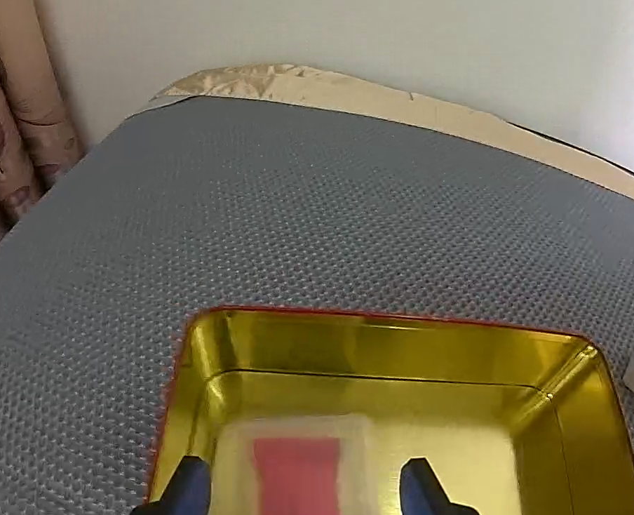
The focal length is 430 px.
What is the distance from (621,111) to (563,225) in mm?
217

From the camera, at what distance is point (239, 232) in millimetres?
297

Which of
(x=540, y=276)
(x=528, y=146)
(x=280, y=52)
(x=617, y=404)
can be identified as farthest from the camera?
(x=280, y=52)

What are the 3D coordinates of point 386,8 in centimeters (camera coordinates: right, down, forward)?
(7.5, -27.5, 41.9)

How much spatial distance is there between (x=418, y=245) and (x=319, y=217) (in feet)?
0.233

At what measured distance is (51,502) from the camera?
162 mm

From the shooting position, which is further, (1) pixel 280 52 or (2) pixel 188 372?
(1) pixel 280 52

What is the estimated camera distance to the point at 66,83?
1.928 ft

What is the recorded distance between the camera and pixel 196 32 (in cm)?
49.5

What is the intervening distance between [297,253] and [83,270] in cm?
14.7

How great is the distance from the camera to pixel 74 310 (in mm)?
247

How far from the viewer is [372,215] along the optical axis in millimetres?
314

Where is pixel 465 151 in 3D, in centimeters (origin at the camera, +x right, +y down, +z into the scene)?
(13.8, -10.4, 39.1)

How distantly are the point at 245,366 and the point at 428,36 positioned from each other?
40.6 centimetres

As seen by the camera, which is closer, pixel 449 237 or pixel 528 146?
pixel 449 237

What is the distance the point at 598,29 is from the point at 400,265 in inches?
14.11

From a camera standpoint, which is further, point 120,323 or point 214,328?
point 120,323

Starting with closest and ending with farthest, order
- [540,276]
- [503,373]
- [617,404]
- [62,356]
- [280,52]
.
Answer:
1. [617,404]
2. [503,373]
3. [62,356]
4. [540,276]
5. [280,52]

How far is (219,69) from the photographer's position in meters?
0.497

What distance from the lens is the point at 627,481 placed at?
125 mm

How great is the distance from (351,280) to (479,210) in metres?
0.131

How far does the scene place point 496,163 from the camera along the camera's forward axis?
0.379 meters

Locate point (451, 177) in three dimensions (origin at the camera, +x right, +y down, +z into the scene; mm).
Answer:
(112, -71, 356)
